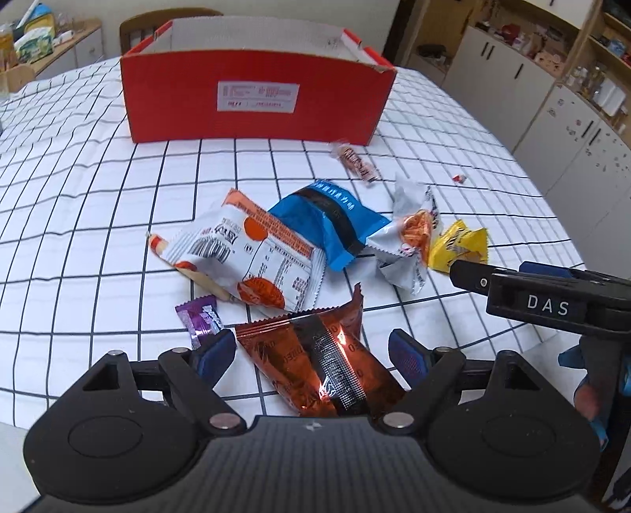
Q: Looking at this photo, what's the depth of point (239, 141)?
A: Its depth is about 11.6 inches.
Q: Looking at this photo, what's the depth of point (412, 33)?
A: Its depth is about 87.4 inches.
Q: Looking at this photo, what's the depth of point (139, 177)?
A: Its depth is about 9.5 inches.
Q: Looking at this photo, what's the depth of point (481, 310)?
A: Its depth is about 9.1 inches.
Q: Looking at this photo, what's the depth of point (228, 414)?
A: Its depth is about 2.4 inches.
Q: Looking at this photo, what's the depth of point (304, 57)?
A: Its depth is about 8.8 inches.
